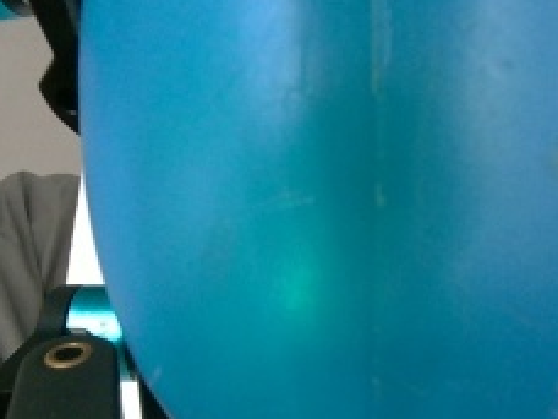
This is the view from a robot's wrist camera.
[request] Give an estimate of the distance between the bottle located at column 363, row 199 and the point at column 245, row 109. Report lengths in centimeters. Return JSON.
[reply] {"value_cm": 1.4}
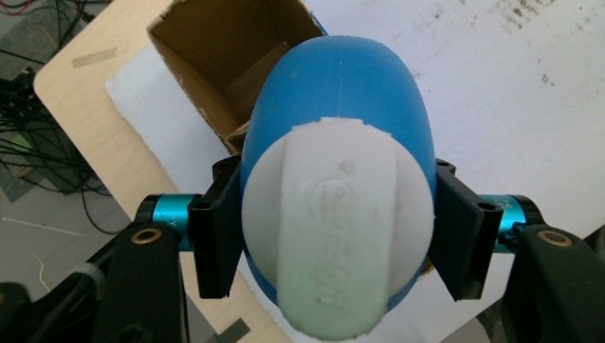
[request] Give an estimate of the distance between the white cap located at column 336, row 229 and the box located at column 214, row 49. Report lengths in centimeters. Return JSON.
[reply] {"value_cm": 27.2}
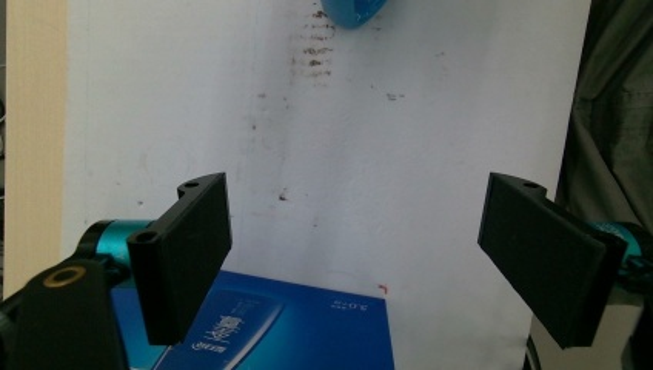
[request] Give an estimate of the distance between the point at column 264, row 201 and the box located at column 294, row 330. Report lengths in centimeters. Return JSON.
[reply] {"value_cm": 13.0}
